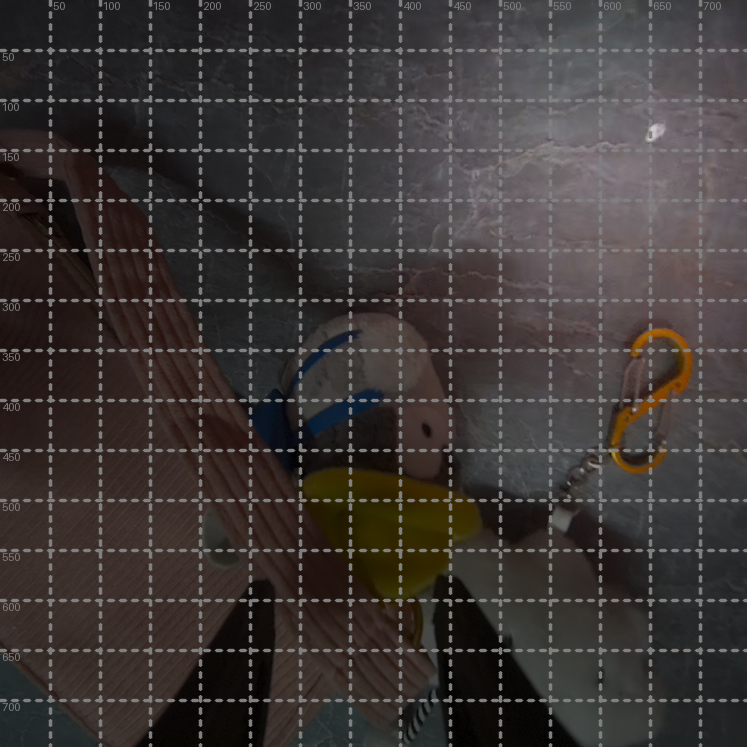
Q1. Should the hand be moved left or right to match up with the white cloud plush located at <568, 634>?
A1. right

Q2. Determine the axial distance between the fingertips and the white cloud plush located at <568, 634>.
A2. approx. 3 cm

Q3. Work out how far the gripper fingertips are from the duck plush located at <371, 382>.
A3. approx. 5 cm

